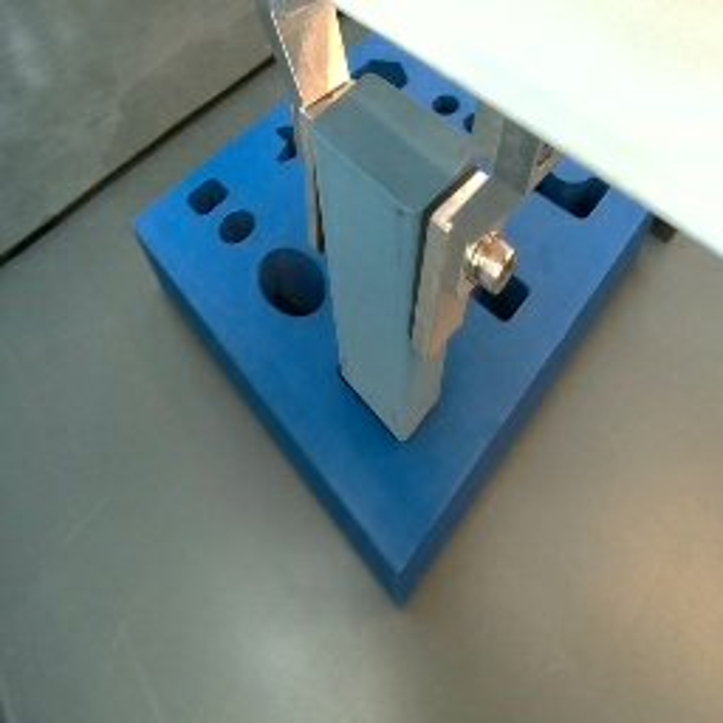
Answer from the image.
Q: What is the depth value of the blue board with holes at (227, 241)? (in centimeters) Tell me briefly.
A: Measured from the camera, the blue board with holes at (227, 241) is 27.1 cm away.
